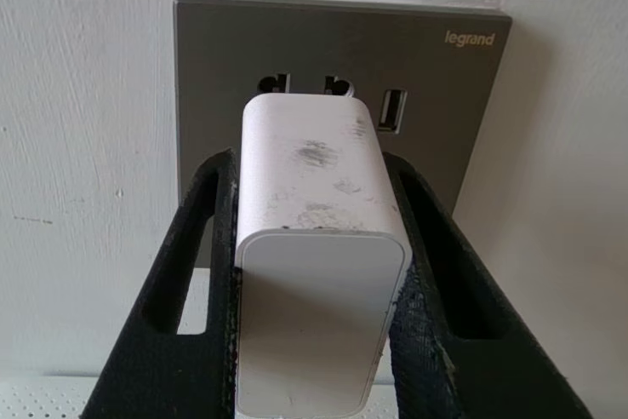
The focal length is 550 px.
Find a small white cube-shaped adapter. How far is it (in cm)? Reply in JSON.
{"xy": [322, 252], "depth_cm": 8.3}
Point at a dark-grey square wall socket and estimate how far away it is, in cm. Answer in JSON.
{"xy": [410, 56], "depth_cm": 13.9}
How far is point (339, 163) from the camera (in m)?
0.092
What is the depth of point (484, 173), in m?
0.169
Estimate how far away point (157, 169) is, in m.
0.169
